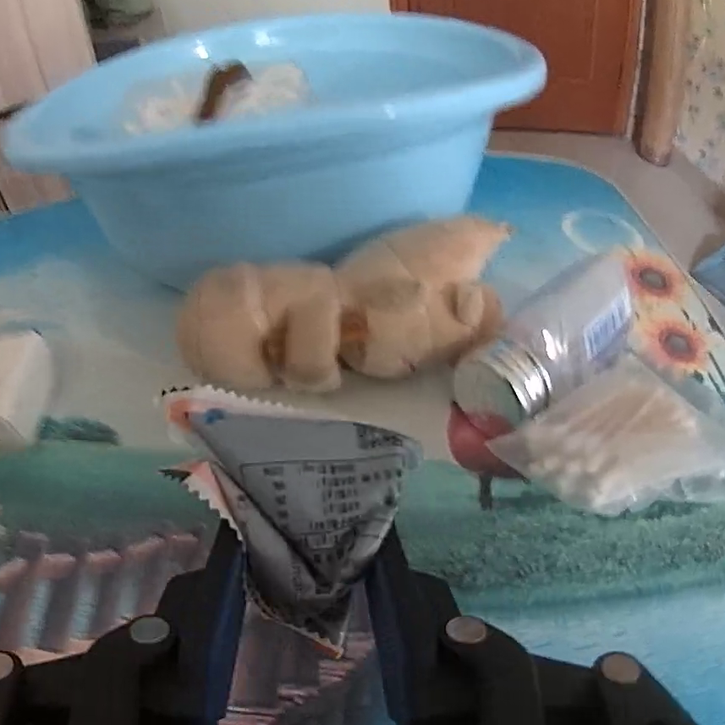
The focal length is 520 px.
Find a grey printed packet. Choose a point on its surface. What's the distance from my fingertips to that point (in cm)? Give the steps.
Where the fingertips would meet: pixel (311, 538), depth ≈ 12.9 cm
Grey printed packet: pixel (306, 487), depth ≈ 9.8 cm
Forward = object depth − fingertip depth = 9.8 − 12.9 = -3.1 cm
Right of the fingertips ≈ -0.1 cm
Down from the fingertips ≈ -1.9 cm
Total distance = √(forward² + right² + down²) = √((-3.1)² + (-0.1)² + (-1.9)²) = 3.6 cm
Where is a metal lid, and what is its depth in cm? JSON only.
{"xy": [499, 380], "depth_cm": 14.7}
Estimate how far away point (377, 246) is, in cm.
16.8
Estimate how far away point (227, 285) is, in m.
0.164
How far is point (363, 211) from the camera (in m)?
0.176
